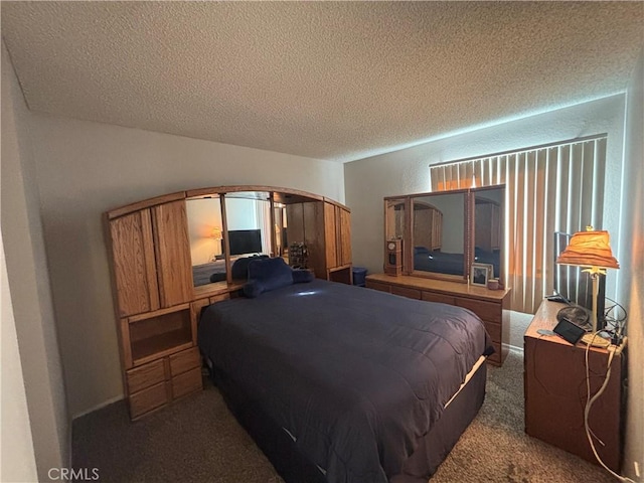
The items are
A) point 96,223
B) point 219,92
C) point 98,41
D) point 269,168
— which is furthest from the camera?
point 269,168

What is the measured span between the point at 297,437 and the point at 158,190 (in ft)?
7.97

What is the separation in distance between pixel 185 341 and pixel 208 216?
1.23 metres

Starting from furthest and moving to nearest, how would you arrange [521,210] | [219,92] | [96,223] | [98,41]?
[521,210] > [96,223] > [219,92] > [98,41]

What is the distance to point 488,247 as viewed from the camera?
9.91 ft

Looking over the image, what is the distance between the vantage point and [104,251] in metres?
2.35

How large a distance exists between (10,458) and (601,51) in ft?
10.1

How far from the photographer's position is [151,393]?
226 centimetres

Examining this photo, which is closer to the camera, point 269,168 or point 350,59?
point 350,59

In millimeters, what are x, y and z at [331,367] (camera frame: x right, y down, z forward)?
(52, 682, 1467)

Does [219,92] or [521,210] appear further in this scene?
[521,210]

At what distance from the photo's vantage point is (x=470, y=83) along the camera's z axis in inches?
74.9

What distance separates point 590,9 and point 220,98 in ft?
6.93

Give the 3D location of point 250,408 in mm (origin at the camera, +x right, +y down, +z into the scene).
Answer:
(-510, 1181, 1927)

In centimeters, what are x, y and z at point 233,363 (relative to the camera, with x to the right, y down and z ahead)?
(-63, 88, 196)

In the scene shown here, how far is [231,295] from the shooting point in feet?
9.32

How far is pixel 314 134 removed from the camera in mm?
2906

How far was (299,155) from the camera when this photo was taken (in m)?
3.83

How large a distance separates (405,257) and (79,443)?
142 inches

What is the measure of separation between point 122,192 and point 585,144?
4.13 metres

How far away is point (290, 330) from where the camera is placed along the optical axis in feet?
6.43

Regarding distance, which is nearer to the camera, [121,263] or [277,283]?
[121,263]

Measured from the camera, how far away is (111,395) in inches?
95.7
